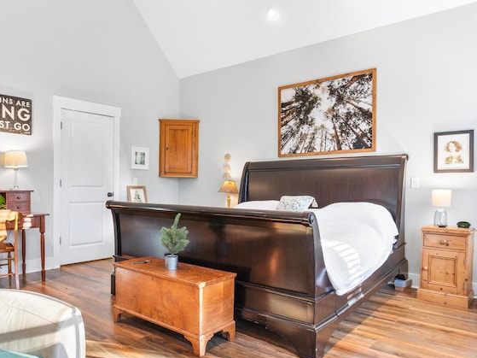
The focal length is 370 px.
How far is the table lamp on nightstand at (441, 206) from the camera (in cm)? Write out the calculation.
Edges: (441, 188), (441, 227)
Real span ≈ 38.4 cm
Apparent span = 227 − 188 = 39 px
Distance = focal length × real span / apparent span = 370 × 38.4 / 39 = 364.3 cm
